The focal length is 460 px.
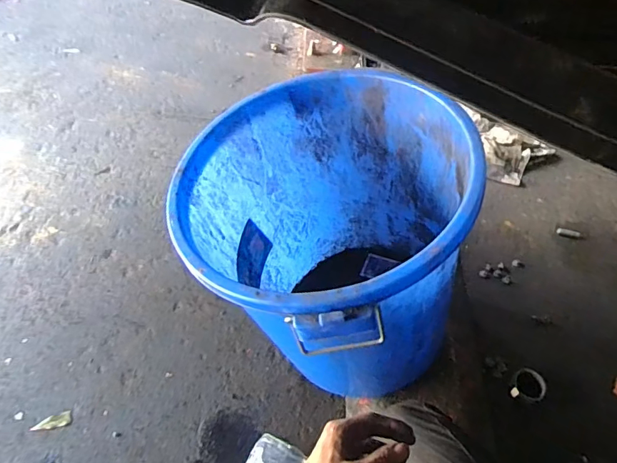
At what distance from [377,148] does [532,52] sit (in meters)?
0.655

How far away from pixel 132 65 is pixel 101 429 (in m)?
1.187

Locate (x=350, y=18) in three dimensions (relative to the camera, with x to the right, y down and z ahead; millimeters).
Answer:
(15, -75, 164)

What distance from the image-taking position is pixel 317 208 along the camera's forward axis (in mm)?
935

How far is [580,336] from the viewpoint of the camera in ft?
3.174

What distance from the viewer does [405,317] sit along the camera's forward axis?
59.6 cm

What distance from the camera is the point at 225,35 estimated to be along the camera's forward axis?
5.546 feet

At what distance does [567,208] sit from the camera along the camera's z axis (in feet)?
3.944

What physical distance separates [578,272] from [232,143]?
87.2 centimetres

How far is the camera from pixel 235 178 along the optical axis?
2.505ft

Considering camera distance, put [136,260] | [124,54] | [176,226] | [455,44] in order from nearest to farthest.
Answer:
1. [455,44]
2. [176,226]
3. [136,260]
4. [124,54]

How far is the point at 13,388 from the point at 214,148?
592 millimetres

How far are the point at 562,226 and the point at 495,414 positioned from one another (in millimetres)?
558

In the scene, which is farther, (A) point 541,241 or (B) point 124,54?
(B) point 124,54

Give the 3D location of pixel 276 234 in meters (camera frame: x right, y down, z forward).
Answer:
(-0.061, 0.005, 0.898)

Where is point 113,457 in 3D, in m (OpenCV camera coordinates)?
(-0.330, 0.384, 0.810)

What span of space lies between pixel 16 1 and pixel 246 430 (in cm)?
187.7

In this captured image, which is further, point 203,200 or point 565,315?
point 565,315

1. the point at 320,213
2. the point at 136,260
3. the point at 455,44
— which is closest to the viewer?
the point at 455,44

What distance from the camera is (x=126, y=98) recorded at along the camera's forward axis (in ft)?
4.776

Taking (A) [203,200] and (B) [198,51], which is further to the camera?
(B) [198,51]

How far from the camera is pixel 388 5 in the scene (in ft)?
0.543

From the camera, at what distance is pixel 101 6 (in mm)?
1795
